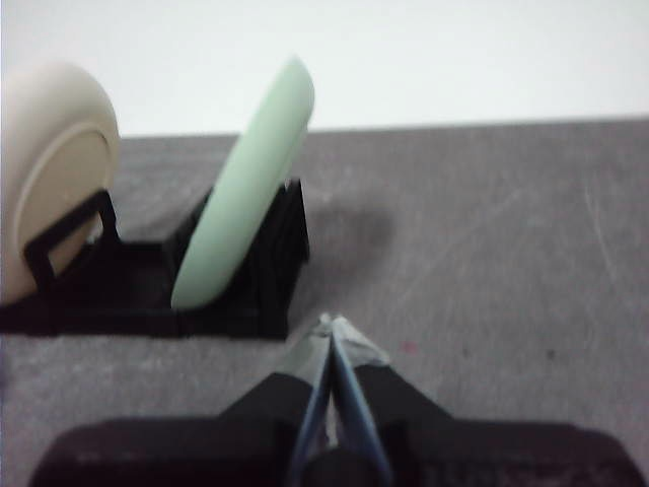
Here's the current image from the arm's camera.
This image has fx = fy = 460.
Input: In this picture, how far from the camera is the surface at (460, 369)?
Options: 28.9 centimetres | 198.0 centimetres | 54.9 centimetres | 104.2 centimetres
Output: 28.9 centimetres
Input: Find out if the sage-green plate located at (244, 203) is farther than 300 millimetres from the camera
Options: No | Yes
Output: No
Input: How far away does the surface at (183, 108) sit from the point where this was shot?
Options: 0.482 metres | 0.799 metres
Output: 0.799 metres
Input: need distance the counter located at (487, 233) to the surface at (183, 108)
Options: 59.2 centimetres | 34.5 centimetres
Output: 59.2 centimetres
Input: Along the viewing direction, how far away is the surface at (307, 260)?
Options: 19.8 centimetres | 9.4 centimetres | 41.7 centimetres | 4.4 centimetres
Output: 41.7 centimetres
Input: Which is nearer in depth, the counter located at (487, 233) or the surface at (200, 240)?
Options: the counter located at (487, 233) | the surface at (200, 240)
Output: the surface at (200, 240)
